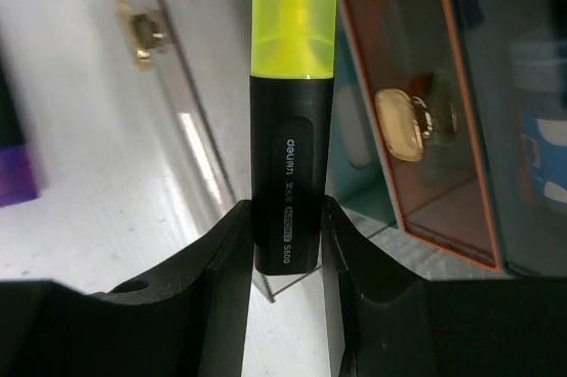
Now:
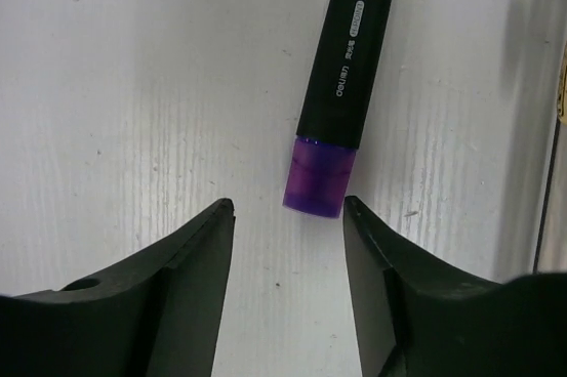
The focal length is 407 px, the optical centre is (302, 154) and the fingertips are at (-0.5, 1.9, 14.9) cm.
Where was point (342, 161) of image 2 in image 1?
[19, 155]
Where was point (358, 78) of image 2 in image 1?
out of view
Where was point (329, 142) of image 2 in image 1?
[5, 146]
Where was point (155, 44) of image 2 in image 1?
out of view
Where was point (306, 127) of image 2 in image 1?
out of view
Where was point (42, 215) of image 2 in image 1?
out of view
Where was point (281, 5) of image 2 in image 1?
out of view
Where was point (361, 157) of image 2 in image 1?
[33, 146]
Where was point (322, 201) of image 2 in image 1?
[19, 191]
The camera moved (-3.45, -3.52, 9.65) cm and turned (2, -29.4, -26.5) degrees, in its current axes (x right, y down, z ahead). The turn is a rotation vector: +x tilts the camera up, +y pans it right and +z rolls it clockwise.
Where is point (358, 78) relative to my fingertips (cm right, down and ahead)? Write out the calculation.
Same point in image 1: out of view, so can't triangulate
Estimated depth ≈ 16.6 cm
Right of the camera = (x - centre x) · depth / focal length = (358 - 302) · 16.6 / 407 = 2.3 cm
Down from the camera = (y - centre y) · depth / focal length = (78 - 154) · 16.6 / 407 = -3.1 cm
From the fingertips = (right, down, depth) - fingertips = (2.3, -3.1, 16.6) - (-0.5, 1.9, 14.9) = (2.8, -5.0, 1.7) cm
Between the fingers? no
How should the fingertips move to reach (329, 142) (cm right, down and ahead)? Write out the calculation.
Same point in image 1: (5, 146)
Lens distortion: too large to triangulate
Estimated depth ≈ 17.0 cm
Right of the camera = (x - centre x) · depth / focal length = (329 - 302) · 17.0 / 407 = 1.1 cm
Down from the camera = (y - centre y) · depth / focal length = (142 - 154) · 17.0 / 407 = -0.5 cm
From the fingertips = (right, down, depth) - fingertips = (1.1, -0.5, 17.0) - (-0.5, 1.9, 14.9) = (1.6, -2.4, 2.1) cm
Between the fingers? no
